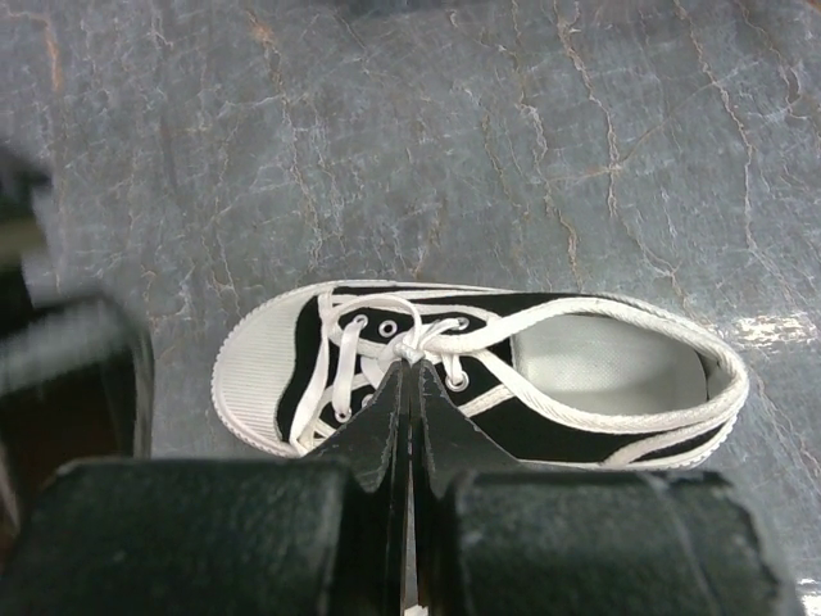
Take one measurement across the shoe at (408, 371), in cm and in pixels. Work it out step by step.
Actual size ≈ 23.1 cm
Opposite edges: (215, 364), (748, 385)
Size in pixels = √((748 - 215)² + (385 - 364)²) = 533 px
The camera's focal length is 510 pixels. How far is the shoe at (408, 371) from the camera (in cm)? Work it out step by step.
Depth = focal length · actual size / size in pixels = 510 · 23.1 / 533 = 22.1 cm
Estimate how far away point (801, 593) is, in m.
0.22
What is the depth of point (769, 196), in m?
0.27
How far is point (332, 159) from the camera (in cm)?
32.3
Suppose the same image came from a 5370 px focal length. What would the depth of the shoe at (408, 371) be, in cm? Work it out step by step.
Depth = focal length · actual size / size in pixels = 5370 · 23.1 / 533 = 232.7 cm
